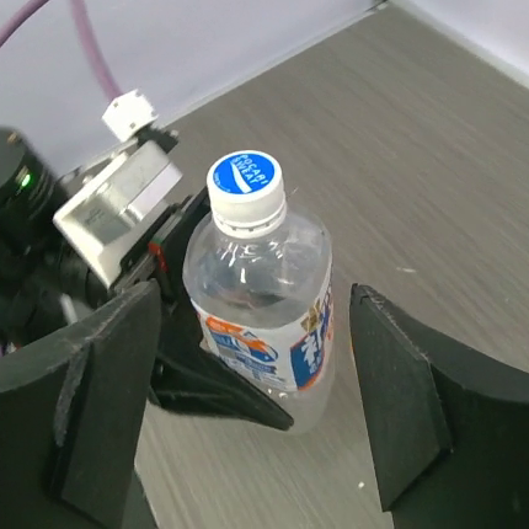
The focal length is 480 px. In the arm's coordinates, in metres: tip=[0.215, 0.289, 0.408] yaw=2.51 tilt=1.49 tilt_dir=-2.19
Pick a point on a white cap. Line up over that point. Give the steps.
White cap: at (247, 196)
Where the gripper would land: (325, 480)
Gap right in the picture ~ -0.003 m
Gap up in the picture ~ 0.041 m
Picture right, in the arm's axes = (cos(yaw), sin(yaw)) = (cos(2.51), sin(2.51)) = (-0.807, 0.590)
Picture up, in the arm's axes = (-sin(yaw), cos(yaw)) = (-0.590, -0.807)
Move = gap right * picture right + gap up * picture up = -0.003 * (-0.807, 0.590) + 0.041 * (-0.590, -0.807) = (-0.022, -0.035) m
Target = tip + move = (0.215, 0.289) + (-0.022, -0.035) = (0.193, 0.254) m
Length of the move = sqrt((-0.022)**2 + (-0.035)**2) = 0.041 m
Lined up already (within 0.02 m)? 0.041 >= 0.02, so no
